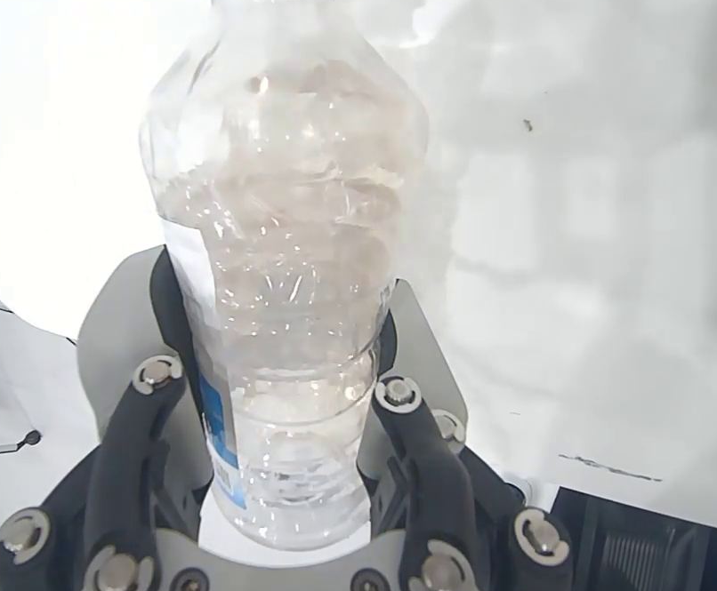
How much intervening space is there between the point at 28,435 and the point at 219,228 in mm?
2141

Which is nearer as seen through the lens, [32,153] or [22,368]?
[32,153]

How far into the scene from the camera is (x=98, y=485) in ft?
0.213

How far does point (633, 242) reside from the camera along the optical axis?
13.6 cm

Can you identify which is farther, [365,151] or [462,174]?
[462,174]

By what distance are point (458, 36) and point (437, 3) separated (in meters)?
0.011

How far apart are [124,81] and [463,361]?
0.168 m

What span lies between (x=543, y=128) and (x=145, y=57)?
5.27 inches

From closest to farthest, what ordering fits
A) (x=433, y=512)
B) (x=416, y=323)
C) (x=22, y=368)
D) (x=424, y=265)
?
(x=433, y=512) < (x=416, y=323) < (x=424, y=265) < (x=22, y=368)

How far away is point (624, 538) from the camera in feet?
2.094

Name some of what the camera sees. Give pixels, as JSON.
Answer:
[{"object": "clear capped bottle", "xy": [281, 155]}]

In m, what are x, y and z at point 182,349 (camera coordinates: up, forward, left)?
(-0.013, 0.093, 0.040)

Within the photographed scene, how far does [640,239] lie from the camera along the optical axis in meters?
0.135

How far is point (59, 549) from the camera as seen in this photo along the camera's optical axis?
61 mm

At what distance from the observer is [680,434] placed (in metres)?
0.162

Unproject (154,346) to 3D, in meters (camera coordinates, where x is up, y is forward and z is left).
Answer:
(-0.011, 0.087, 0.044)

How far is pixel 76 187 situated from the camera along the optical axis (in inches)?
6.96

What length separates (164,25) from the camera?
13.3 centimetres
